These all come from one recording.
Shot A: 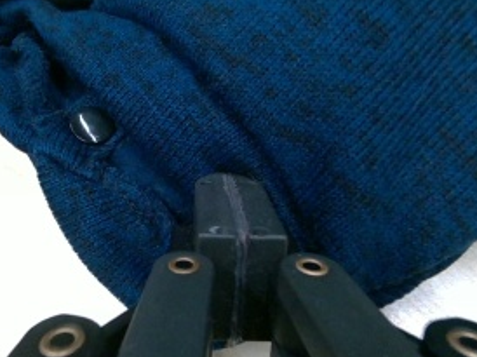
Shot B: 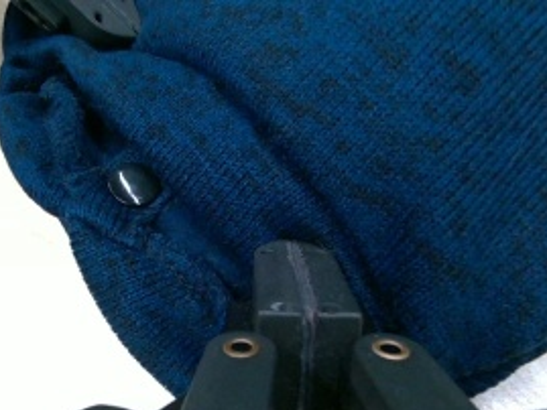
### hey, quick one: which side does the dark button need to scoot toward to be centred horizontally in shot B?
Right.

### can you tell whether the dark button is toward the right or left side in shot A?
Left.

